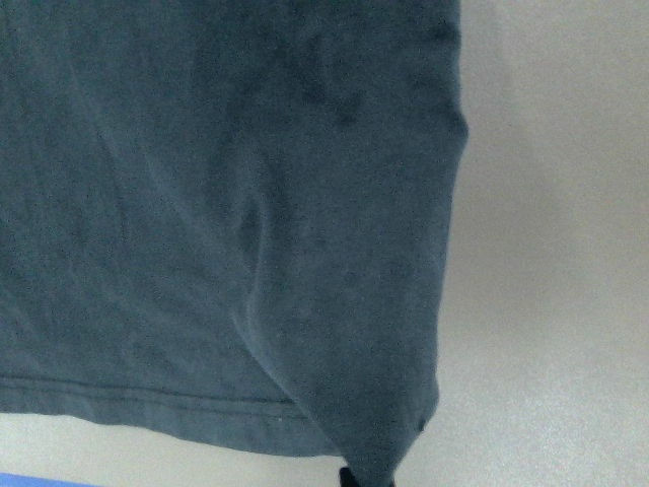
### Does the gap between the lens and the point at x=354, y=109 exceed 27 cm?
nope

